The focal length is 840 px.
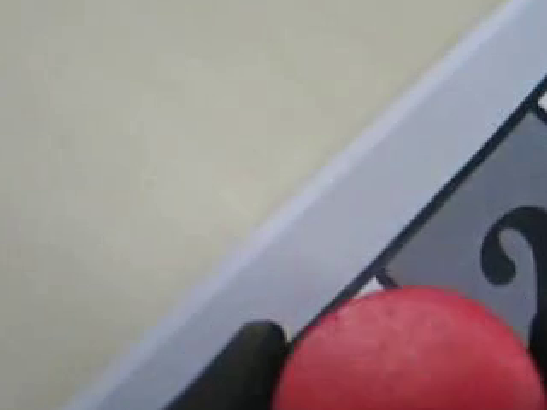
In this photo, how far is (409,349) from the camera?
0.10m

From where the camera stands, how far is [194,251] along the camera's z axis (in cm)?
16.4

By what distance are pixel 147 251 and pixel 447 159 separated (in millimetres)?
60

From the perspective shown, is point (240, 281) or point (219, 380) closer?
point (219, 380)

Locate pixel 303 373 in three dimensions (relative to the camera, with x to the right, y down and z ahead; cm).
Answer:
(0.4, 2.0, 10.2)

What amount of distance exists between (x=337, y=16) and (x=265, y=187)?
1.55 inches

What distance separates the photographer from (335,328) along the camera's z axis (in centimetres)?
10.4

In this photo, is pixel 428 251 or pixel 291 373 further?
pixel 428 251

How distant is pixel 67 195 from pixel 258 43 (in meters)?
0.05

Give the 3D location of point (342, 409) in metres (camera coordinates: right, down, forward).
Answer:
(0.008, 0.024, 0.099)

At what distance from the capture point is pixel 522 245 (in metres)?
0.16

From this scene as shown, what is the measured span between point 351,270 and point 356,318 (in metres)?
0.06

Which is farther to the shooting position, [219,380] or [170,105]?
[170,105]

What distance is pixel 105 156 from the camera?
171 mm

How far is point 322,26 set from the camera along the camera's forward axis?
0.569 feet

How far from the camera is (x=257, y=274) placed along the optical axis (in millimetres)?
161

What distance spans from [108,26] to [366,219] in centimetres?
6.7

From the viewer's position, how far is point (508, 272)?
0.514ft

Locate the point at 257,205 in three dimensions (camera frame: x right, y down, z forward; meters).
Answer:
(-0.003, 0.000, 0.165)

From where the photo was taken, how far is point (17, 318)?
0.539 feet

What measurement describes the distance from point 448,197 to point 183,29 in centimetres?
6.4
